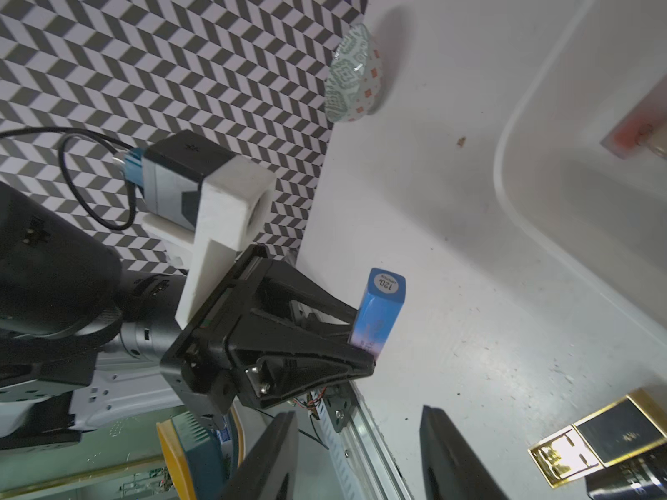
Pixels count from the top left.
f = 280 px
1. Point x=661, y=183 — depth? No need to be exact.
16 cm
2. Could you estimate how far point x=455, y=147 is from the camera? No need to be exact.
28 cm
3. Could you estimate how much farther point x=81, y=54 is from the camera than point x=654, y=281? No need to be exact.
25 cm
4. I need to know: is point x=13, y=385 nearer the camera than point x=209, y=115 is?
yes
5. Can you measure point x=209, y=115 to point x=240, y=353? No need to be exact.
47 cm
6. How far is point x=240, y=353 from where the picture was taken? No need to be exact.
15 cm
